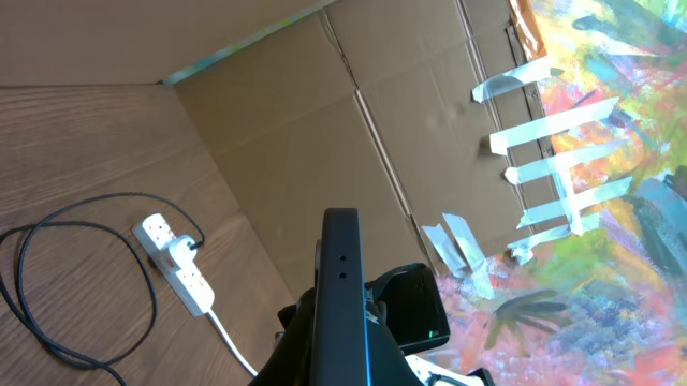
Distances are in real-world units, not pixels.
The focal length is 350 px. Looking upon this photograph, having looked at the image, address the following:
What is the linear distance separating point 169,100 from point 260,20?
0.321m

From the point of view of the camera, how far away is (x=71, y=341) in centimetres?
43.4

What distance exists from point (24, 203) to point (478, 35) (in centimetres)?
94.3

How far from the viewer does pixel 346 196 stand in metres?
0.985

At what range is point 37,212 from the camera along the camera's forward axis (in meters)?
0.458

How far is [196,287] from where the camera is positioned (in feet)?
2.162

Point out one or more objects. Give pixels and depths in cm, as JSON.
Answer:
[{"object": "bright painting", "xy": [612, 247], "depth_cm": 102.5}]

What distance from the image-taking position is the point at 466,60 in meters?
0.874

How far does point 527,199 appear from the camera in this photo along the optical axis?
0.983m

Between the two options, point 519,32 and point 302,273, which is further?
point 302,273

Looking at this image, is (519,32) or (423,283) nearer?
(423,283)

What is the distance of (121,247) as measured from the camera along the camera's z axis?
1.847 ft

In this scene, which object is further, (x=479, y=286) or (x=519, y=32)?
(x=479, y=286)

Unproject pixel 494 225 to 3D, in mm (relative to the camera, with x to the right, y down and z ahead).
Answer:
(433, 93, 1006)

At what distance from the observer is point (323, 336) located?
0.068 m

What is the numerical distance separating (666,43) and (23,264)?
4.444 ft

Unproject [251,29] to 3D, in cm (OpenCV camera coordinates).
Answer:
(-21.1, -37.3, 78.9)

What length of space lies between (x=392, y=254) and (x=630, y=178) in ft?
2.283
